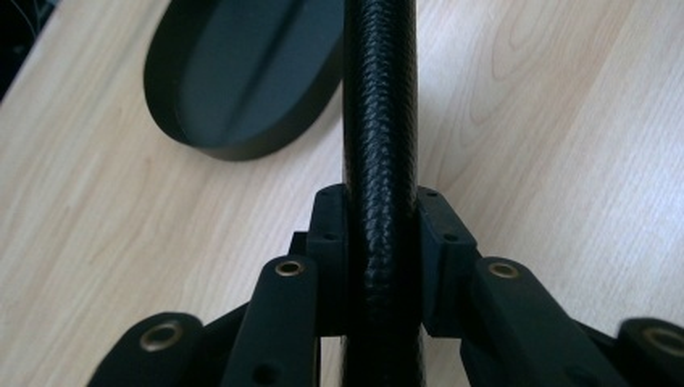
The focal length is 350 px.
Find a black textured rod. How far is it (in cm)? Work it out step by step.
Location: (379, 145)
Edge pixels: (350, 193), (415, 193)
Size in the image = 415 - 350 = 65 px
Real size: about 1.7 cm
Distance = focal length * real size / size in the image = 350 * 1.7 / 65 = 9.2 cm
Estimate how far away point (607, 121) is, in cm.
18.3
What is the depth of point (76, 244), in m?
0.293
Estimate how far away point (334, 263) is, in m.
0.078
